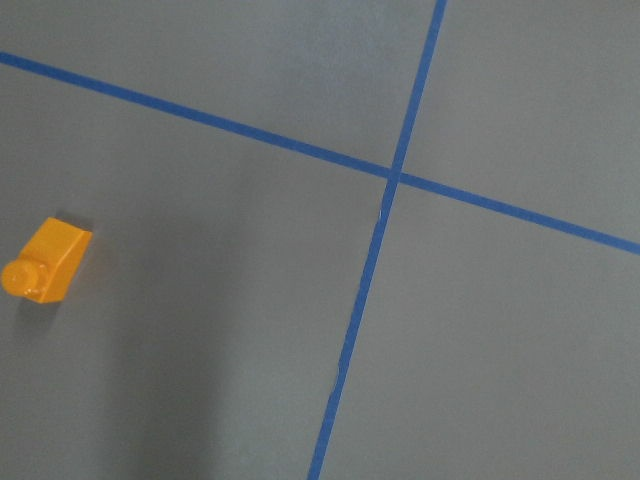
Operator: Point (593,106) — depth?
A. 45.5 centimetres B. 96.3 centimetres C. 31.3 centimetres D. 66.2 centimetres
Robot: A
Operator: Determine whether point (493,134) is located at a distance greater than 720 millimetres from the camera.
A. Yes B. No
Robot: B
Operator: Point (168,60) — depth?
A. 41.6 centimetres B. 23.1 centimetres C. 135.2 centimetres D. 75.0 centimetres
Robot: A
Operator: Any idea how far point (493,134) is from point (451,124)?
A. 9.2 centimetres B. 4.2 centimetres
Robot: B
